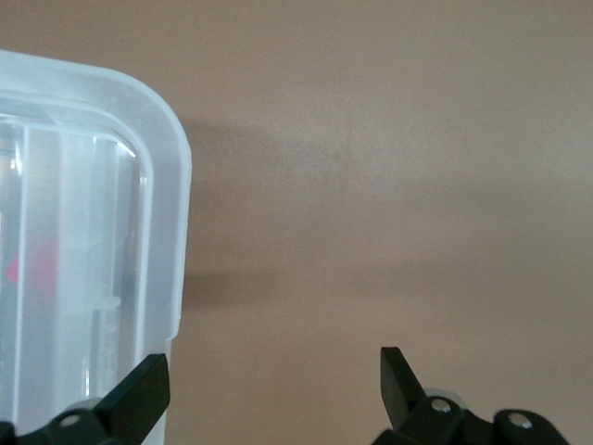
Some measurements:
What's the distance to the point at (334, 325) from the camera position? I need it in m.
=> 0.356 m.
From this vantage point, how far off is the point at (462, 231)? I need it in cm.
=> 37.1 cm.
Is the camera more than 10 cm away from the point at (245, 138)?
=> Yes.
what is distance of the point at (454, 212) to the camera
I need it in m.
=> 0.366 m.
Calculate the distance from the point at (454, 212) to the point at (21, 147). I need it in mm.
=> 373 mm.
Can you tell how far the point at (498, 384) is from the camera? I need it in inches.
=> 16.1 in.
